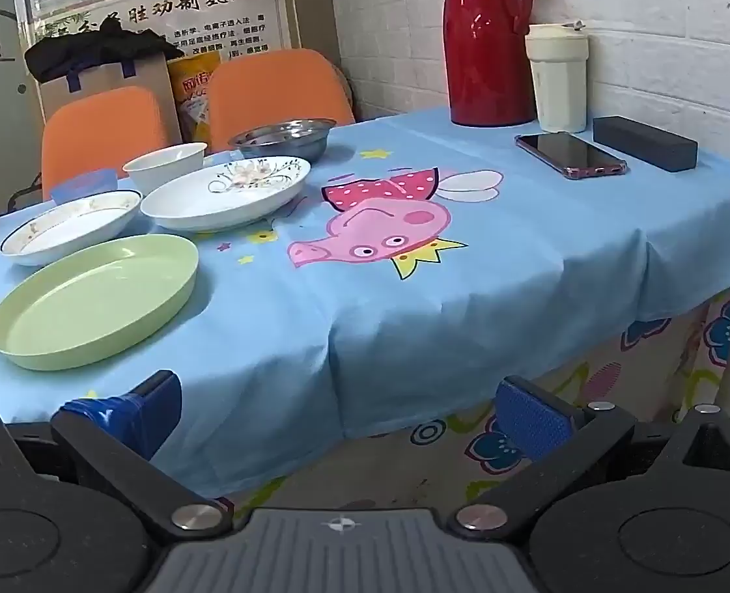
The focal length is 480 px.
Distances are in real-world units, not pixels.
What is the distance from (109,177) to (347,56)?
1183 millimetres

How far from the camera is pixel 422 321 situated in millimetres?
286

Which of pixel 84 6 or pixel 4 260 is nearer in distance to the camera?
pixel 4 260

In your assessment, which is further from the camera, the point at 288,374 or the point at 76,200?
the point at 76,200

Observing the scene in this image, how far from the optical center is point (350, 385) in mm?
280

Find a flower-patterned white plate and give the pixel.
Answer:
(227,196)

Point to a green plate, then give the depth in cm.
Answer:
(94,301), 34.4 cm

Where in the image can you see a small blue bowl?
(84, 187)

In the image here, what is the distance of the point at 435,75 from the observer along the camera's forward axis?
1.005 meters

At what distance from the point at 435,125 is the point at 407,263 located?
459 mm

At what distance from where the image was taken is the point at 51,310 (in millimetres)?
339

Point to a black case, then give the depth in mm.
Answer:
[645,142], 458 mm

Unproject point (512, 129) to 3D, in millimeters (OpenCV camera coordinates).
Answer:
(216, -238, 653)

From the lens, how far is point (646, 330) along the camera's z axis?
0.401 m

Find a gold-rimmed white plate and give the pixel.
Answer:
(71, 227)

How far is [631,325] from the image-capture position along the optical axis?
1.265 feet

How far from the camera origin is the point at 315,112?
46.93 inches

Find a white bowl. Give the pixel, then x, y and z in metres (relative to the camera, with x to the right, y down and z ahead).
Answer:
(167, 165), at (-0.239, -0.156, 0.539)

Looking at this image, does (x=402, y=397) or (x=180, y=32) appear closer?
(x=402, y=397)

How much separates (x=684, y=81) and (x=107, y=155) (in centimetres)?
118.2

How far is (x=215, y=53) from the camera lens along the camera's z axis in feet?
4.736

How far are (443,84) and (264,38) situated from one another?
0.832m

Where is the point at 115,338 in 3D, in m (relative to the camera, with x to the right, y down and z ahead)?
(-0.152, 0.028, 0.269)
